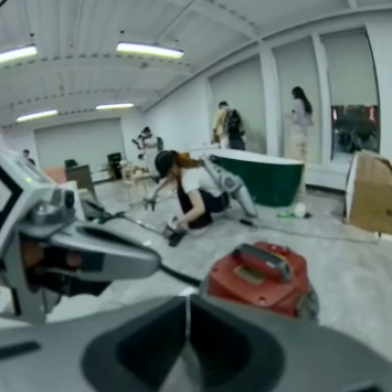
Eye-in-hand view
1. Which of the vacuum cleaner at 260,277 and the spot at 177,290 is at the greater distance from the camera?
spot at 177,290
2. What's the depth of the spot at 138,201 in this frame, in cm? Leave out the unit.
271
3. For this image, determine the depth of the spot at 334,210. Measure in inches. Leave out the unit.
64
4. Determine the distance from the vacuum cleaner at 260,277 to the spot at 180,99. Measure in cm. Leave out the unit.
547
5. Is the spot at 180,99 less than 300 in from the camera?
yes
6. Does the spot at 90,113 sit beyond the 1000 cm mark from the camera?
no
